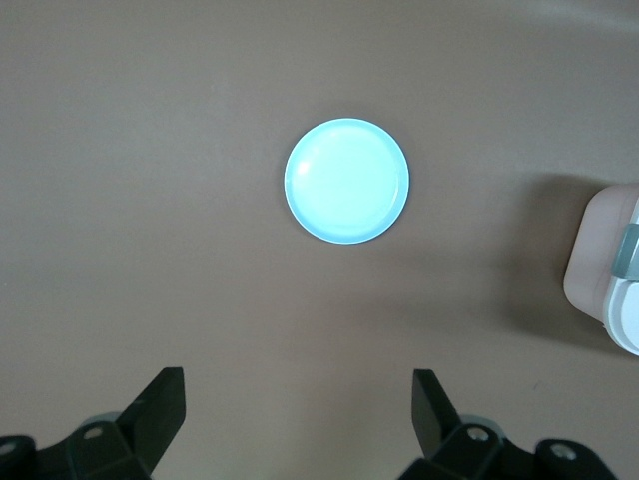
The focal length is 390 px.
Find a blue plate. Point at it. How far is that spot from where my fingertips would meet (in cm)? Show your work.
Where the fingertips would meet: at (298, 390), depth ≈ 16.4 cm
Blue plate: at (346, 169), depth ≈ 58.8 cm
Ahead = object depth − fingertip depth = 58.8 − 16.4 = 42.4 cm
Right of the fingertips ≈ 4.7 cm
Down from the fingertips ≈ -17.6 cm
Total distance = √(ahead² + right² + down²) = √(42.4² + 4.7² + (-17.6)²) = 46.1 cm
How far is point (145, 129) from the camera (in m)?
0.591
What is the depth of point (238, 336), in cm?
62.9
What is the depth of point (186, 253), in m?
0.614
